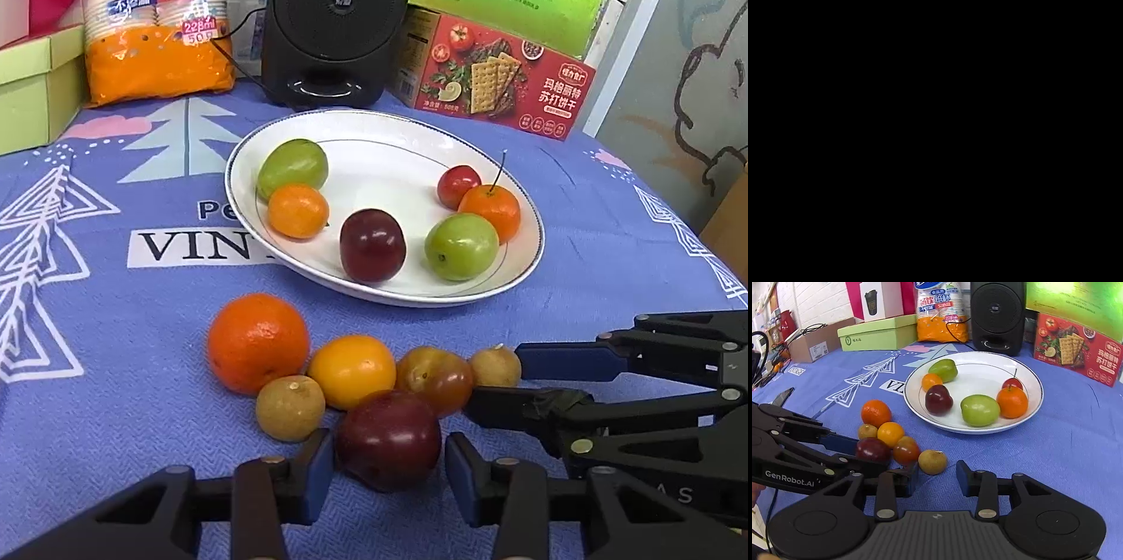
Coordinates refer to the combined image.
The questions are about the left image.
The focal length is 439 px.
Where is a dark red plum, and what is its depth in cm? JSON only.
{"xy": [388, 441], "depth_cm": 13.8}
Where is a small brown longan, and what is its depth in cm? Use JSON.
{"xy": [497, 368], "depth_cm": 18.3}
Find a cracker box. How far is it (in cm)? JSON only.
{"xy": [497, 81], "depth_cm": 39.5}
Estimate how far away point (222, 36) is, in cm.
31.0
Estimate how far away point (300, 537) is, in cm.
13.3
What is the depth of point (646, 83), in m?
0.578
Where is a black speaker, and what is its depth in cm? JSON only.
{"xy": [338, 19], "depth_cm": 29.9}
